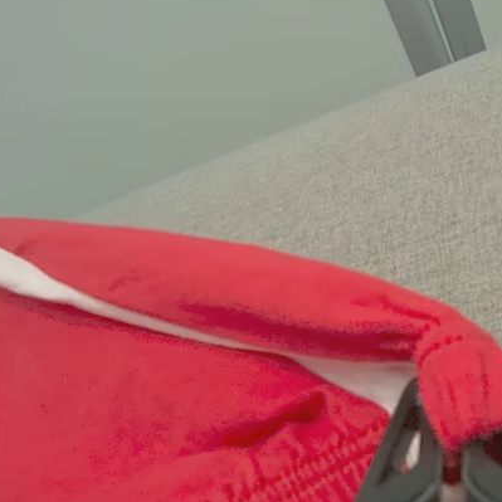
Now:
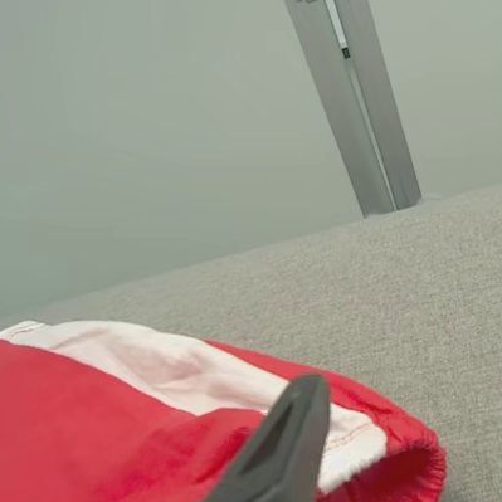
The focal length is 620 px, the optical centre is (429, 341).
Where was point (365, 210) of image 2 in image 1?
[422, 78]
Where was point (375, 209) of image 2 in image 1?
[433, 75]
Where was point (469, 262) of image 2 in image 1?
out of view
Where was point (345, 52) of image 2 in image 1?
out of view
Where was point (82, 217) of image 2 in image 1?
[110, 118]
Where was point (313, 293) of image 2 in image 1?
[358, 170]
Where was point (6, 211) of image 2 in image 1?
[32, 120]
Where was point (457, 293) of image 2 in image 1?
out of view
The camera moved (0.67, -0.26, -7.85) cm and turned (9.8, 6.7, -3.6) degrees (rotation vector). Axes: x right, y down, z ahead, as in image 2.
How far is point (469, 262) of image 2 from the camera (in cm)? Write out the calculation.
In image 1: out of view, so can't triangulate
Estimated depth ~ 31.6 cm
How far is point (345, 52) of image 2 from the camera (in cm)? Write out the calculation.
In image 1: out of view, so can't triangulate
Estimated depth ~ 61.9 cm
